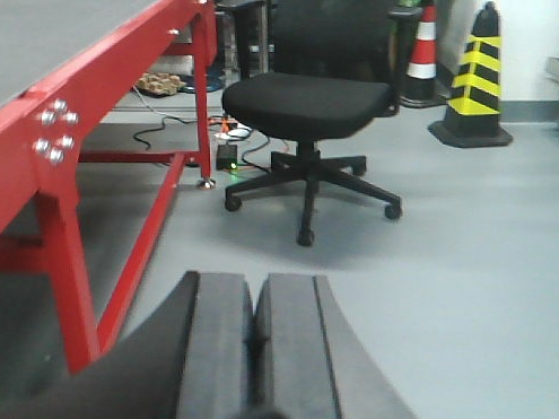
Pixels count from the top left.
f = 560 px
Length of the straight line joining the red-framed table seen at (x=66, y=93) and the spot at pixel (x=71, y=398) (centimetres)? Tell me briefly.
About 72 cm apart.
From where this photo was taken, how far away is the spot at pixel (x=2, y=337) (centimetres)? Tell me briefly.
139 cm, roughly.
So how far away from us is the spot at pixel (x=241, y=9) in this picture (centimetres)? Tell me briefly.
Looks like 186 cm.
How far from the spot at pixel (x=477, y=264) is the spot at pixel (x=530, y=29) (centimetres)? Answer in a sentence.
It's about 147 cm.
Camera distance of the red-framed table seen at (x=66, y=93) (centimetres)? Tell me briefly.
Roughly 73 cm from the viewpoint.
How far is the spot at pixel (x=71, y=398) from where the picture was taken (centimetres)? Tell me briefly.
8 cm.
From where this photo was taken, how far away is the spot at pixel (x=402, y=334) (centimetres)? Tell me briefly.
Looks like 145 cm.
Is the spot at pixel (x=530, y=29) farther from the camera than the spot at pixel (x=477, y=264)? Write 1 for yes and 0 for no.
1
